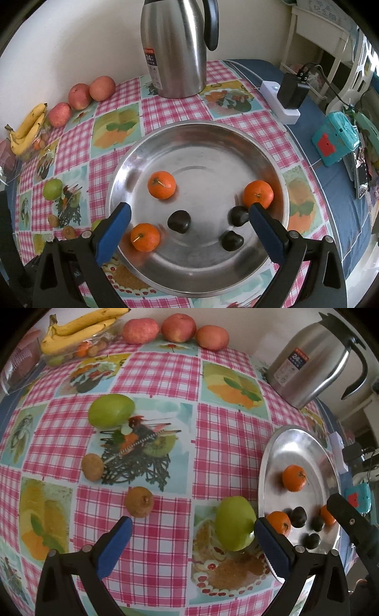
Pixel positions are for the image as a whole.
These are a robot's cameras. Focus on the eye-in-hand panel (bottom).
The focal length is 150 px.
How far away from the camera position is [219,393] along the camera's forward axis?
18.7 cm

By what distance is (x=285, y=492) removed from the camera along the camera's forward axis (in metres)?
0.171

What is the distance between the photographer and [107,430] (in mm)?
141

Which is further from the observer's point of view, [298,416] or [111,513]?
[298,416]

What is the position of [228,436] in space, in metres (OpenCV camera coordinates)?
(0.045, -0.047, 0.171)

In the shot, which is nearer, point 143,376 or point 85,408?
point 85,408

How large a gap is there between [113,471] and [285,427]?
215 millimetres

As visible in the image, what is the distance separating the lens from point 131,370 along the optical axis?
167 millimetres

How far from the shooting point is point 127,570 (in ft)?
0.358

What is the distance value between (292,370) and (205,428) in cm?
23.2

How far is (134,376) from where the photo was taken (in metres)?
0.165

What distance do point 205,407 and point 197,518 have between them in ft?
0.446

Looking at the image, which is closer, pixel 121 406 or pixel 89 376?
pixel 121 406

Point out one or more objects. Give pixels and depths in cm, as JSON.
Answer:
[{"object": "checked cloth", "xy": [155, 369], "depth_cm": 17.5}]

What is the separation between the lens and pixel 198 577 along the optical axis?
0.122 m

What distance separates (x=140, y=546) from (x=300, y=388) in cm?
37.0

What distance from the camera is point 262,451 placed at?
179mm

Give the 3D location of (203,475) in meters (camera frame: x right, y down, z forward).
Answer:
(0.011, 0.000, 0.152)
